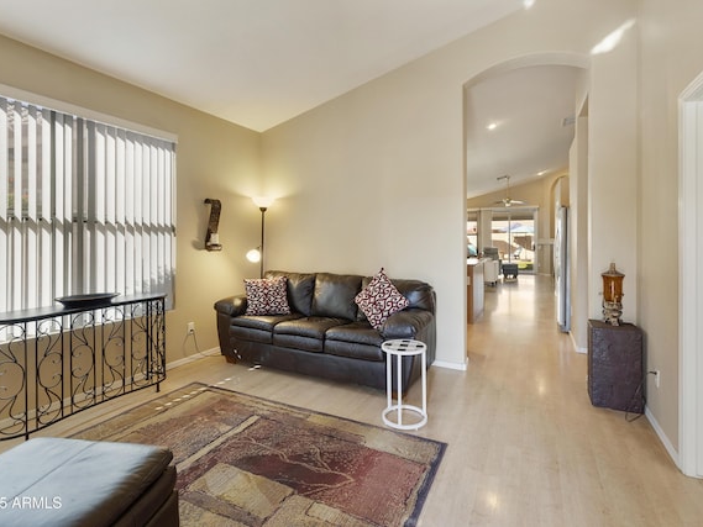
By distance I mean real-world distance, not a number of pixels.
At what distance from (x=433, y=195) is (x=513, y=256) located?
33.0 ft

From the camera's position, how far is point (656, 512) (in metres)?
1.57

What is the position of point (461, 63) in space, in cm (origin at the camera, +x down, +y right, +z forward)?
(-198, 109, 341)

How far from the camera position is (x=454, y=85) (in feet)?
11.3

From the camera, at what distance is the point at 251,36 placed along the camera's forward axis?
289cm

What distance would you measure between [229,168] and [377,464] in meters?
3.66

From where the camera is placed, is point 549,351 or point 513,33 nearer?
point 513,33

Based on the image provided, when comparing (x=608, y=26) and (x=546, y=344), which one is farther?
(x=546, y=344)

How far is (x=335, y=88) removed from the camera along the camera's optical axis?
3978 mm

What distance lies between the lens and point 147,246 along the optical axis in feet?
11.6

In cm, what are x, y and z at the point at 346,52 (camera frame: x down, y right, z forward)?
(-200, -4, 333)

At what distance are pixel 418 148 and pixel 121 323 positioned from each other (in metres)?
3.31

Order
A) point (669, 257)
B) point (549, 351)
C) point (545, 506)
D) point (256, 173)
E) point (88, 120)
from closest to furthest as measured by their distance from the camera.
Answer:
point (545, 506) < point (669, 257) < point (88, 120) < point (549, 351) < point (256, 173)

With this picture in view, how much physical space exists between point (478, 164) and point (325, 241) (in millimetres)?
4856

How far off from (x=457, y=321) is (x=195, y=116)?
3575 millimetres

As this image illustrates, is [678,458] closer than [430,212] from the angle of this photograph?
Yes

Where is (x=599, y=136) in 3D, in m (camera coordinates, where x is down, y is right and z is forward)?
(-1.07, 2.09, 2.84)

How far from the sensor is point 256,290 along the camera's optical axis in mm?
3843

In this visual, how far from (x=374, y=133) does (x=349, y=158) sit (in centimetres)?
42

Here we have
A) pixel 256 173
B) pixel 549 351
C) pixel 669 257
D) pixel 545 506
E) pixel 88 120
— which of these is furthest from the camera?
pixel 256 173

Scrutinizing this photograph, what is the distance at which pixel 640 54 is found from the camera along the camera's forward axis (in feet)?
8.54

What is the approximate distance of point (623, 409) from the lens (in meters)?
2.52

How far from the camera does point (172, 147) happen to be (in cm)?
374
